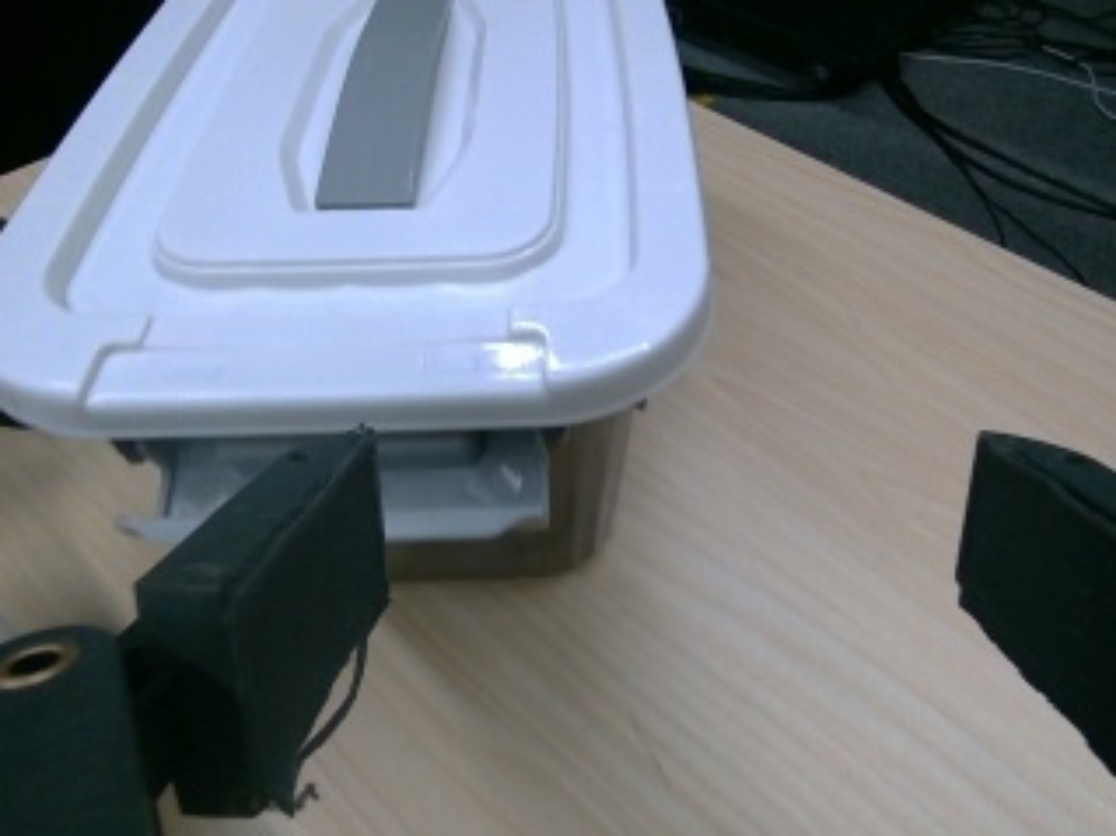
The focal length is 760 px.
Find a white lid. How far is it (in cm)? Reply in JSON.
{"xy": [190, 306], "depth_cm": 18.3}
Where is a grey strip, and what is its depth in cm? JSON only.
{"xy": [379, 120], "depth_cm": 22.0}
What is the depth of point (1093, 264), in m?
1.306
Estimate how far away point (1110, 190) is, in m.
1.433
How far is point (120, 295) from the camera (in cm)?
18.6
